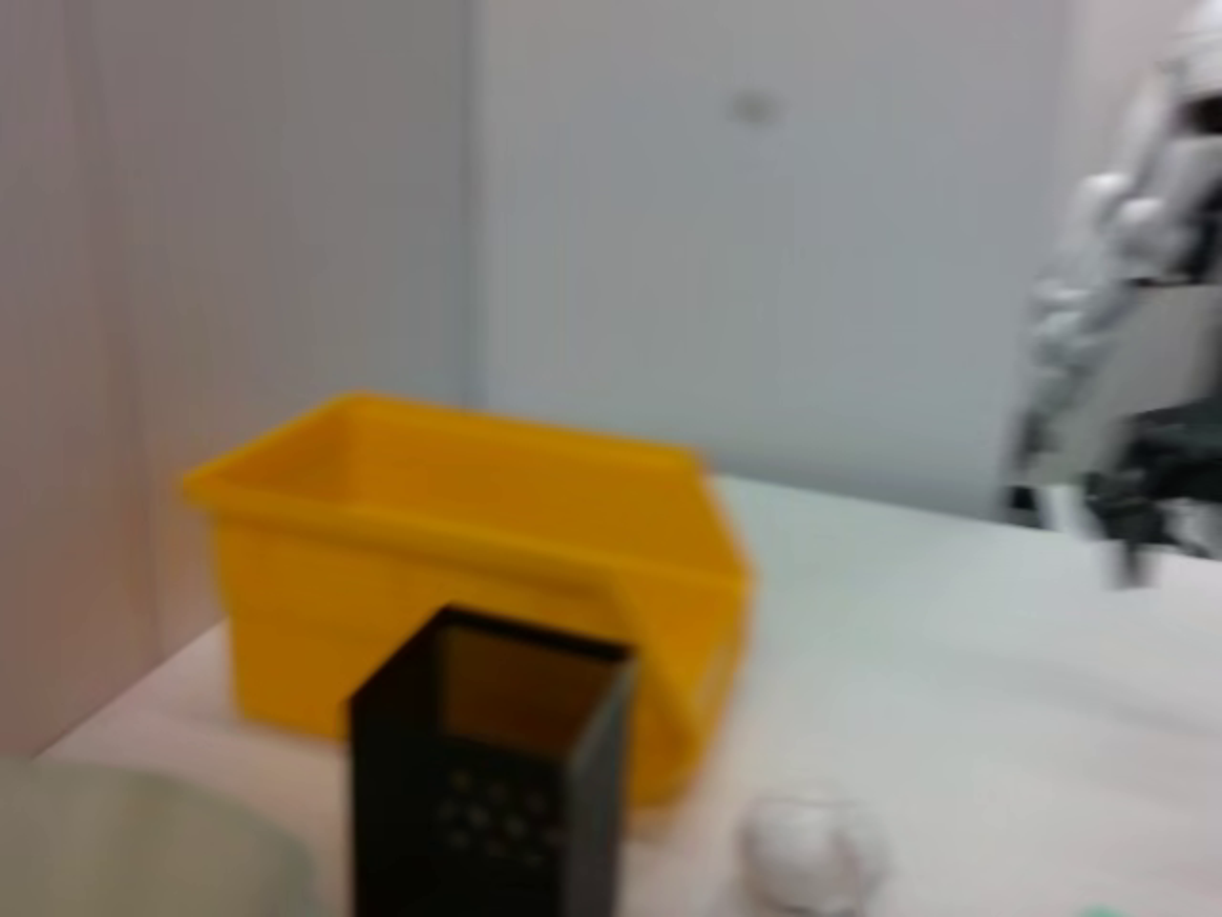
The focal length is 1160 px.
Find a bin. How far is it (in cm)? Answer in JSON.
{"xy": [396, 545], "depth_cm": 45.4}
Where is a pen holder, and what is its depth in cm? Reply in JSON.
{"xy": [440, 765], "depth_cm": 34.1}
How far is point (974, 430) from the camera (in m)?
0.848
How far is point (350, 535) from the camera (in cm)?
45.9
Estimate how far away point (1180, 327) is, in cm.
260.8
